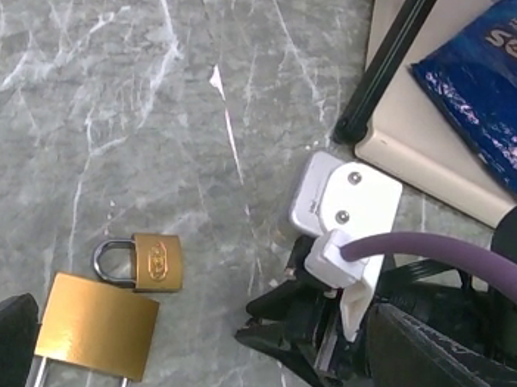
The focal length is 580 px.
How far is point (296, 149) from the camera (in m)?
0.462
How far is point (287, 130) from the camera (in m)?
0.464
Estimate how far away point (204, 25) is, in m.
0.454
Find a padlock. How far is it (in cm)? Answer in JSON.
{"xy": [155, 252], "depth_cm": 37.1}
